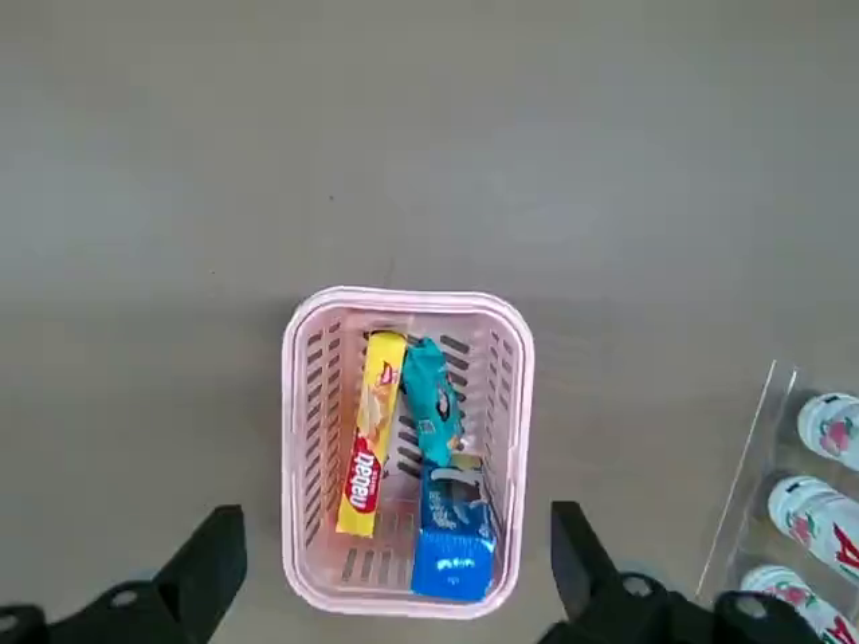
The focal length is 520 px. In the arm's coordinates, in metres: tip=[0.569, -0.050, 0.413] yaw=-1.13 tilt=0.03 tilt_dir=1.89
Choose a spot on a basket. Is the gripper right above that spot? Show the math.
Basket: at (410, 295)
Going straight down, the gripper lands at: (434, 332)
Gap right in the picture ≈ -0.016 m
Gap up in the picture ≈ 0.048 m
Picture right, in the arm's axes = (cos(yaw), sin(yaw)) = (cos(-1.13), sin(-1.13)) = (0.427, -0.904)
Picture up, in the arm's axes = (-sin(yaw), cos(yaw)) = (0.904, 0.427)
Move = gap right × picture right + gap up × picture up = -0.016 × (0.427, -0.904) + 0.048 × (0.904, 0.427) = (0.037, 0.035) m
Target = tip + move = (0.569, -0.050) + (0.037, 0.035) = (0.606, -0.015) m
Length of the move = √(0.037² + 0.035²) = 0.051 m
Lined up (within 0.02 m)? 0.051 ≥ 0.02, so no
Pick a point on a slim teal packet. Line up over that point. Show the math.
Slim teal packet: at (432, 403)
Going straight down, the gripper lands at: (434, 332)
Gap right in the picture ≈ -0.001 m
Gap up in the picture ≈ -0.066 m
Picture right, in the arm's axes = (cos(yaw), sin(yaw)) = (cos(-1.13), sin(-1.13)) = (0.427, -0.904)
Picture up, in the arm's axes = (-sin(yaw), cos(yaw)) = (0.904, 0.427)
Move = gap right × picture right + gap up × picture up = -0.001 × (0.427, -0.904) + (-0.066) × (0.904, 0.427) = (-0.060, -0.027) m
Target = tip + move = (0.569, -0.050) + (-0.060, -0.027) = (0.509, -0.077) m
Length of the move = √((-0.060)² + (-0.027)²) = 0.066 m
Already lined up (within 0.02 m)? 0.066 ≥ 0.02, so no
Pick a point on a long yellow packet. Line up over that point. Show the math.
Long yellow packet: at (365, 436)
Going straight down, the gripper lands at: (434, 332)
Gap right in the picture ≈ -0.062 m
Gap up in the picture ≈ -0.085 m
Picture right, in the arm's axes = (cos(yaw), sin(yaw)) = (cos(-1.13), sin(-1.13)) = (0.427, -0.904)
Picture up, in the arm's axes = (-sin(yaw), cos(yaw)) = (0.904, 0.427)
Move = gap right × picture right + gap up × picture up = -0.062 × (0.427, -0.904) + (-0.085) × (0.904, 0.427) = (-0.103, 0.020) m
Target = tip + move = (0.569, -0.050) + (-0.103, 0.020) = (0.466, -0.030) m
Length of the move = √((-0.103)² + 0.020²) = 0.105 m
Already lined up (within 0.02 m)? 0.105 ≥ 0.02, so no
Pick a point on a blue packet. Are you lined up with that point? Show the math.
Blue packet: at (450, 554)
Going straight down, the gripper lands at: (434, 332)
Gap right in the picture ≈ 0.016 m
Gap up in the picture ≈ -0.152 m
Picture right, in the arm's axes = (cos(yaw), sin(yaw)) = (cos(-1.13), sin(-1.13)) = (0.427, -0.904)
Picture up, in the arm's axes = (-sin(yaw), cos(yaw)) = (0.904, 0.427)
Move = gap right × picture right + gap up × picture up = 0.016 × (0.427, -0.904) + (-0.152) × (0.904, 0.427) = (-0.131, -0.079) m
Target = tip + move = (0.569, -0.050) + (-0.131, -0.079) = (0.438, -0.129) m
Length of the move = √((-0.131)² + (-0.079)²) = 0.153 m
Lined up (within 0.02 m)? 0.153 ≥ 0.02, so no
